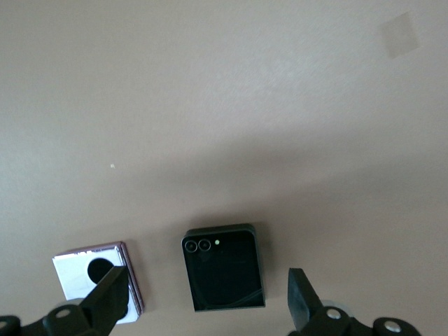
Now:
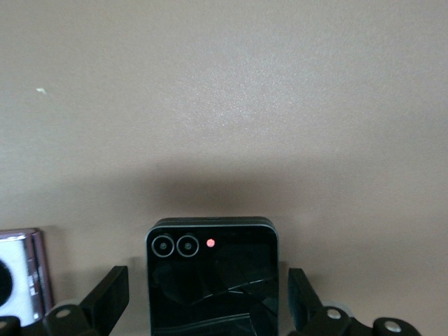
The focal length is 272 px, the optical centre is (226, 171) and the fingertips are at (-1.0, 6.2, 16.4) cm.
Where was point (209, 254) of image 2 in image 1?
[217, 248]
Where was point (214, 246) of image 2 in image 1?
[219, 243]
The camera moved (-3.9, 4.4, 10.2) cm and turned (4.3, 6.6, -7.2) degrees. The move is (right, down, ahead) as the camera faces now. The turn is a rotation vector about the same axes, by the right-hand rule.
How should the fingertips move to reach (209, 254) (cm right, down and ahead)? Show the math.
Same point in image 1: (217, 248)
Lens distortion: small
Corrected for the turn = (217, 248) rotated by (-4.3, -6.6, 7.2) degrees = (174, 268)
Shift in x = 174 - 209 = -35 px
Pixels from centre = 174 - 226 = -52 px
Depth = (focal length * move right - pixels from centre * move ahead) / shift = (272 * (-3.9) - (-52) * 10.2) / (-35) = (-1060.8 - (-530.4)) / (-35) = -530.4 / (-35) = 15.2 cm
Right of the camera = (x - centre x) * depth / focal length = (209 - 226) * 15.2 / 272 = -0.9 cm
Down from the camera = (y - centre y) * depth / focal length = (254 - 171) * 15.2 / 272 = 4.6 cm
Offset = (right, down, depth) - fingertips = (-0.9, 4.6, 15.2) - (-1.0, 6.2, 16.4) = (0.1, -1.6, -1.2) cm
Between the fingers? maybe
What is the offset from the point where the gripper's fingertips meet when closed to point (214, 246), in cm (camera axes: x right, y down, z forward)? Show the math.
Same point in image 1: (219, 243)
Lens distortion: small
Corrected for the turn = (219, 243) rotated by (-4.3, -6.6, 7.2) degrees = (176, 263)
Shift in x = 176 - 214 = -38 px
Pixels from centre = 176 - 226 = -50 px
Depth = (focal length * move right - pixels from centre * move ahead) / shift = (272 * (-3.9) - (-50) * 10.2) / (-38) = (-1060.8 - (-510)) / (-38) = -550.8 / (-38) = 14.5 cm
Right of the camera = (x - centre x) * depth / focal length = (214 - 226) * 14.5 / 272 = -0.6 cm
Down from the camera = (y - centre y) * depth / focal length = (246 - 171) * 14.5 / 272 = 4.0 cm
Offset = (right, down, depth) - fingertips = (-0.6, 4.0, 14.5) - (-1.0, 6.2, 16.4) = (0.4, -2.2, -1.9) cm
Between the fingers? no
